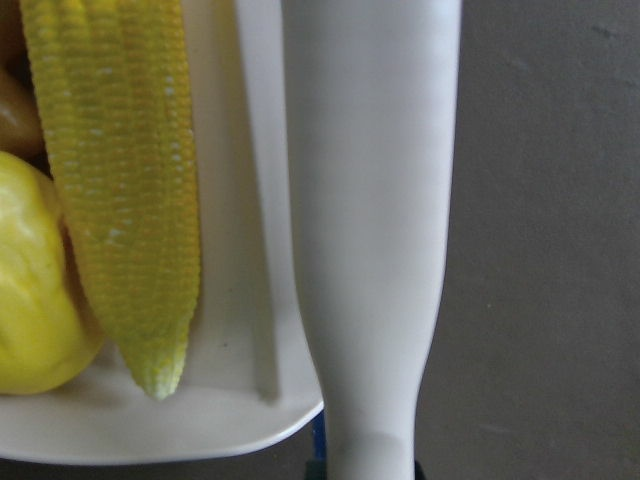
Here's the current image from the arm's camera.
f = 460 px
How far does the camera sit from the surface at x=241, y=430? Tell me briefly.
Answer:
Roughly 20.1 centimetres.
Is the surface at x=346, y=348 or is the surface at x=183, y=126 the farther one from the camera? Tell me briefly.
Answer:
The surface at x=183, y=126, I'd say.
How far off is the surface at x=183, y=126 from the surface at x=381, y=361? Tell me briefly.
Answer:
Around 11.0 centimetres.
